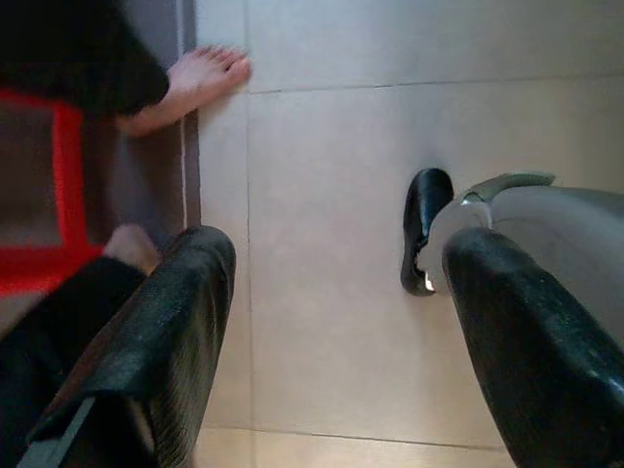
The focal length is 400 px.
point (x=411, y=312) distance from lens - 61.2 centimeters
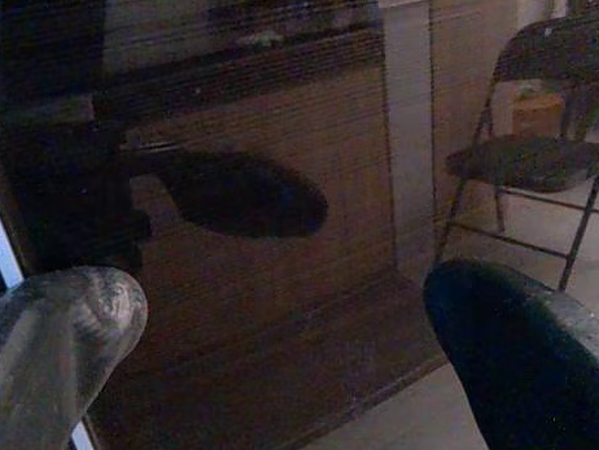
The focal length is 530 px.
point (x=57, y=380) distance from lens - 7.1 centimeters
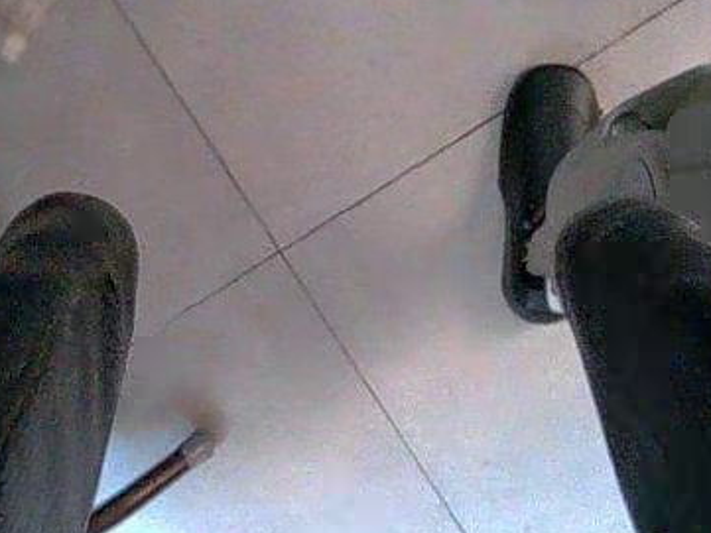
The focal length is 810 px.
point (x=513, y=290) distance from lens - 60.4 centimeters
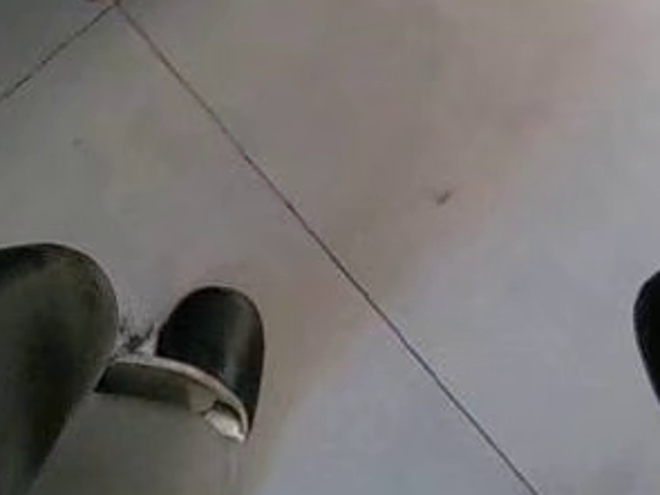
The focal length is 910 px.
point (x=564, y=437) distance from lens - 63.5 centimeters
